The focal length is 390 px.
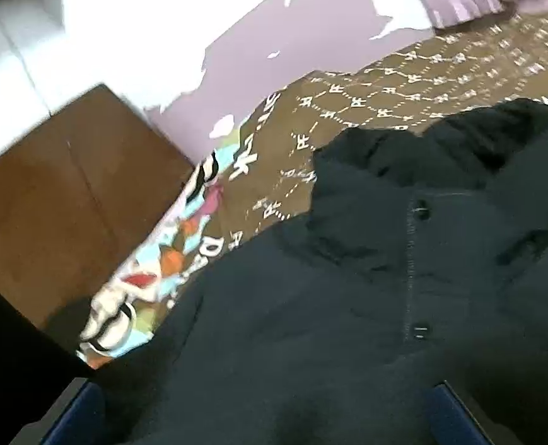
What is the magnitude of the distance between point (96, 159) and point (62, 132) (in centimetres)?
13.9

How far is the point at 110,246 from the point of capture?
100.5 cm

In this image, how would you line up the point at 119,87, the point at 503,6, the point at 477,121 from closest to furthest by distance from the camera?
the point at 477,121 → the point at 503,6 → the point at 119,87

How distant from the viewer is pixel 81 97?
42.94 inches

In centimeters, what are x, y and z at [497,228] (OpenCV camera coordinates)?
(14.7, 0.0, 22.5)

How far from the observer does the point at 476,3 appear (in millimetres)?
683

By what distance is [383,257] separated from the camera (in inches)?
10.62

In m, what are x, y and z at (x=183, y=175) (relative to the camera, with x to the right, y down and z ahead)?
(-0.307, -0.165, 1.300)

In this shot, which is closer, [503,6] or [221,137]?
[503,6]

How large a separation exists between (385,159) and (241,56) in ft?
2.983

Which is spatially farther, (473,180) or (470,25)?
(470,25)

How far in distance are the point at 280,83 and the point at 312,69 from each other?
0.110m

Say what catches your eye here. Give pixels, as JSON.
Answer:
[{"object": "large dark jacket", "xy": [400, 338]}]

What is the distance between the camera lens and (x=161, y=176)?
122.4 centimetres

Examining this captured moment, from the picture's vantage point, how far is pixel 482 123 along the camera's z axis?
0.242m

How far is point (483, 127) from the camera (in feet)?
0.791

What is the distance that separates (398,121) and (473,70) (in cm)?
18.4

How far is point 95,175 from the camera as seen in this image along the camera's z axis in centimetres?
104.4
